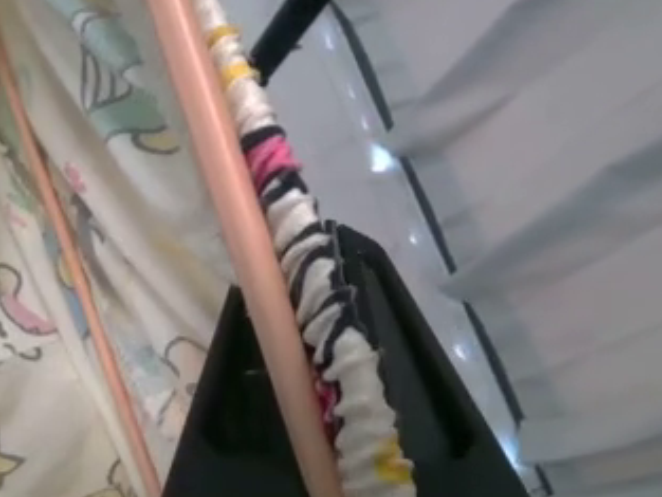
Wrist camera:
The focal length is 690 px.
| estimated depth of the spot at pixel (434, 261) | 1.70 m |
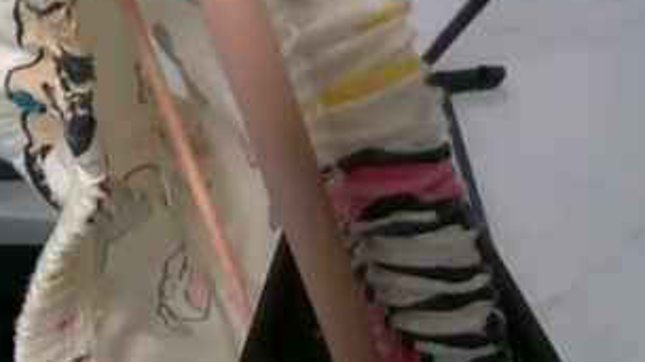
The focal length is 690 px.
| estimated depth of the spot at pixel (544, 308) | 1.20 m |
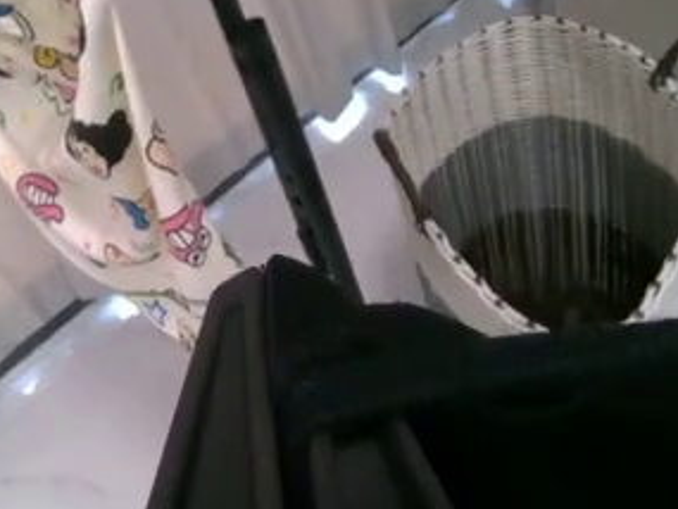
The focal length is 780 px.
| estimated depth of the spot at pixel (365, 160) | 1.68 m |
